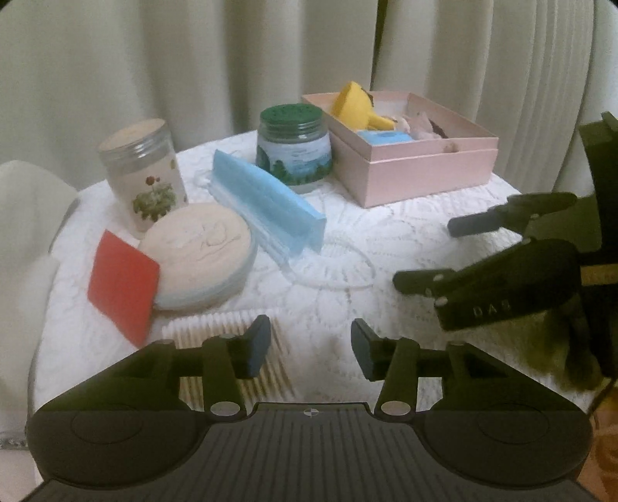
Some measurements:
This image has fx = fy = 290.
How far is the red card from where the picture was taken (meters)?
0.175
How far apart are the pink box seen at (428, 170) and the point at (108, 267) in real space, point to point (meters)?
0.305
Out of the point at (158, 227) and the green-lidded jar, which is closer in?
point at (158, 227)
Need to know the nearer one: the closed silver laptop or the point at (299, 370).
not in this picture
